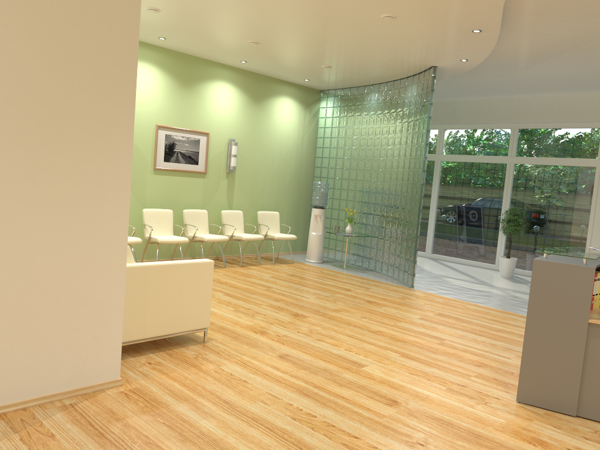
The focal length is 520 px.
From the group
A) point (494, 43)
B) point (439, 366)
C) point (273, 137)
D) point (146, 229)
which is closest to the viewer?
point (439, 366)

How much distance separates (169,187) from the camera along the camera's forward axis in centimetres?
833

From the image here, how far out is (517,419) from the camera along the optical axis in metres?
3.56

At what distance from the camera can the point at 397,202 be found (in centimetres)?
872

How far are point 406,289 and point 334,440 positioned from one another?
4.99m

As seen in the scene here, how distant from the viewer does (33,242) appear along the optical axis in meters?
3.06

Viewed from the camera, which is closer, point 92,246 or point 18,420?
point 18,420

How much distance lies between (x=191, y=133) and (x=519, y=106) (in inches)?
253

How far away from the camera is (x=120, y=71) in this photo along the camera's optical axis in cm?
331

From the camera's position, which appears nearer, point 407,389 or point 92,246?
point 92,246

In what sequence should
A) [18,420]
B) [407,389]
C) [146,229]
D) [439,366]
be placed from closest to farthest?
1. [18,420]
2. [407,389]
3. [439,366]
4. [146,229]

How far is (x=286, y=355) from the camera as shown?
445 cm

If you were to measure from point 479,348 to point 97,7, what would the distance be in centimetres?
440

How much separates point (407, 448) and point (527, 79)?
753 cm

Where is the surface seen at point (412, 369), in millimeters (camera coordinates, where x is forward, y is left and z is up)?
(4382, -946, -1218)

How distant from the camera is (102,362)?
346 centimetres

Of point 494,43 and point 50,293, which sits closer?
point 50,293

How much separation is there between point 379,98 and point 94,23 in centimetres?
680

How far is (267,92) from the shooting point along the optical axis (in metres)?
9.55

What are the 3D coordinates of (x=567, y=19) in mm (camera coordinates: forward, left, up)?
(5702, -2935, 2253)

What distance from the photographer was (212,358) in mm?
4243

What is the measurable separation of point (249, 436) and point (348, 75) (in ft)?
23.1

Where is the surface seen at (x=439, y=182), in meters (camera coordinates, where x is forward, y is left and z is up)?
(11.65, -3.12, 0.95)
